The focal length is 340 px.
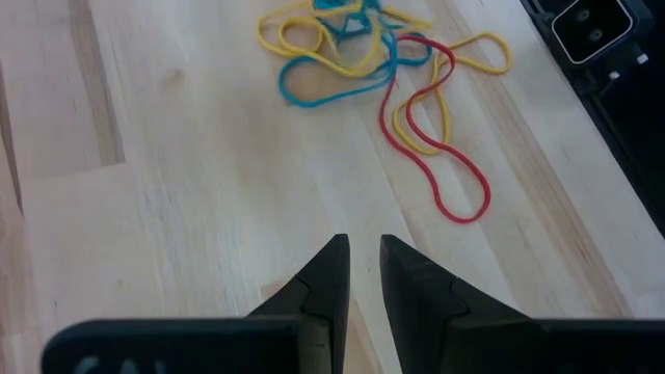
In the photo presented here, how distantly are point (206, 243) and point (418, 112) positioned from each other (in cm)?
15.2

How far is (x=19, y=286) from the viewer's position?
0.140 metres

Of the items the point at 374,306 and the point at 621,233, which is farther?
the point at 621,233

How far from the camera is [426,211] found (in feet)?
0.654

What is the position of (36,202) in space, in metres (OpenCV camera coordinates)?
(-0.136, 0.005, 0.151)

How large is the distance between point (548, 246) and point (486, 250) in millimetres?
47

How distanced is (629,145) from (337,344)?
30.6 centimetres

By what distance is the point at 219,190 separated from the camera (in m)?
0.173

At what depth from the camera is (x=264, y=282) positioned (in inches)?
6.47

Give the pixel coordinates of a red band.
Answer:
[451,151]

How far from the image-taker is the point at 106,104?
0.566 feet

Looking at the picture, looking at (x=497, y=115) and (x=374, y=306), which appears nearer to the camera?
(x=374, y=306)

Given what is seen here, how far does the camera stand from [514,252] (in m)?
0.205

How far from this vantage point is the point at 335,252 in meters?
0.089

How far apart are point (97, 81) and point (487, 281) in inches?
9.51

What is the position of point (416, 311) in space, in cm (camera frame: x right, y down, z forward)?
(1.8, 2.6, 7.3)

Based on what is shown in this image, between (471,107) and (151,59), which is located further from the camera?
(471,107)

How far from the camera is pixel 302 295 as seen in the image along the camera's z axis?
2.58 inches
